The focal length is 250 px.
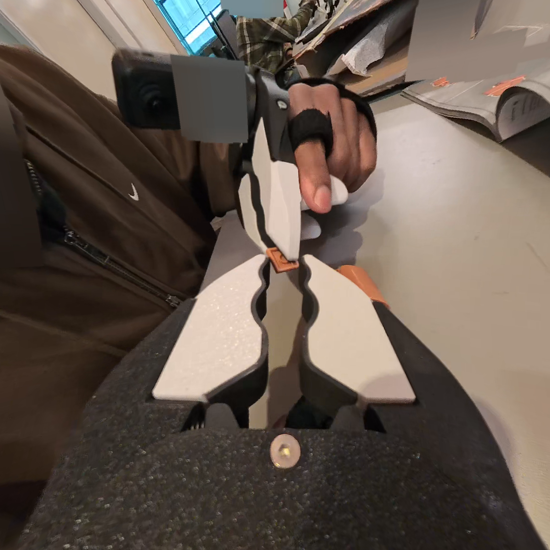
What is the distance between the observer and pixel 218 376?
68 mm

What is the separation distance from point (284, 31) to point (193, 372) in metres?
2.075

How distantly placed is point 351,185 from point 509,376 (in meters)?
0.159

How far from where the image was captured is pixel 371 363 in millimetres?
72

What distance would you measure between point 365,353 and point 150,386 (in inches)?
2.35

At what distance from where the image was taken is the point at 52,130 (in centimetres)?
24.4

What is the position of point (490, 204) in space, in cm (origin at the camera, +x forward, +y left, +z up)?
(17.2, -15.3, 5.0)

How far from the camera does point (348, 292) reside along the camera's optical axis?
0.099 metres

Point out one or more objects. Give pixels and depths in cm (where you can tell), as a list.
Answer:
- orange sloped sub-assembly (359,281)
- grey table (474,266): 15.5 cm
- open instruction booklet (507,111): 18.2 cm
- small square orange plate (280,266): 14.5 cm

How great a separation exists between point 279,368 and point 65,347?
0.158m

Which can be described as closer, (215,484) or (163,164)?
(215,484)

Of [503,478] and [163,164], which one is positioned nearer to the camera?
[503,478]

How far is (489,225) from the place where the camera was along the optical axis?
164 mm

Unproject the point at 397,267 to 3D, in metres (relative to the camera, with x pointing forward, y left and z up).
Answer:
(0.183, -0.091, 0.006)

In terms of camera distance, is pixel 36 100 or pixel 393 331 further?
pixel 36 100

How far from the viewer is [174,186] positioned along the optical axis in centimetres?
35.7

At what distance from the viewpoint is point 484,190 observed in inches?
7.12

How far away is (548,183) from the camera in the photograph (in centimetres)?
15.8
